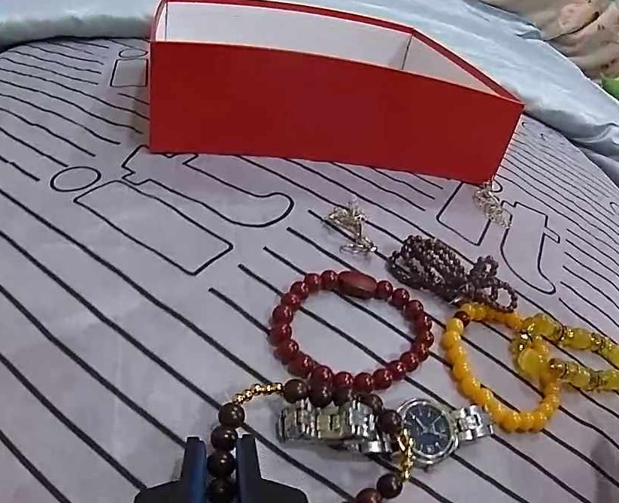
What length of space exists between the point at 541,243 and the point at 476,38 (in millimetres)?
606

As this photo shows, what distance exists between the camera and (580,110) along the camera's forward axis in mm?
545

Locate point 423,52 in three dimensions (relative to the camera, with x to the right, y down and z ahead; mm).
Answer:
(109, -182, 386)

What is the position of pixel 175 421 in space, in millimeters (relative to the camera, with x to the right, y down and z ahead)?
(-40, 52, 130)

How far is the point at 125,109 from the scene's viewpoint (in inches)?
11.16

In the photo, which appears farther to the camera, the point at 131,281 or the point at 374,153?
the point at 374,153

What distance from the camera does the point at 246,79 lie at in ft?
0.748

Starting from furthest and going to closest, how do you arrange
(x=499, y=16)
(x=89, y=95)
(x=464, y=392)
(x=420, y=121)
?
(x=499, y=16)
(x=89, y=95)
(x=420, y=121)
(x=464, y=392)

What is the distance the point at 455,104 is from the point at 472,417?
0.184 meters

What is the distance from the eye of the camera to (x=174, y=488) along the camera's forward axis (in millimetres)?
86

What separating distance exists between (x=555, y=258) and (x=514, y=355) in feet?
0.347

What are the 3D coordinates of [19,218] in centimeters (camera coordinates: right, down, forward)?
(-12.9, -2.0, 18.0)

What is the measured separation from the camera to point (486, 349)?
0.189m

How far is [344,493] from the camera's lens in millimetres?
125

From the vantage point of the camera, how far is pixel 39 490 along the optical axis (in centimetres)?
10.0

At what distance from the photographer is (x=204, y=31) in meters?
0.365

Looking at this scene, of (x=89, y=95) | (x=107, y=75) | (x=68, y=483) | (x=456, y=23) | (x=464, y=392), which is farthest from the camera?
(x=456, y=23)

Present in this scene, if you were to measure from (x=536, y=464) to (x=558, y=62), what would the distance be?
1197 mm

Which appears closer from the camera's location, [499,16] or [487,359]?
[487,359]

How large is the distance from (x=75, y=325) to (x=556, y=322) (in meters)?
0.225

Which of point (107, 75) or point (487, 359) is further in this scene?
point (107, 75)

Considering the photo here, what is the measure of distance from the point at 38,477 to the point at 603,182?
53.8 centimetres

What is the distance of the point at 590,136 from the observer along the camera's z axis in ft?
1.785
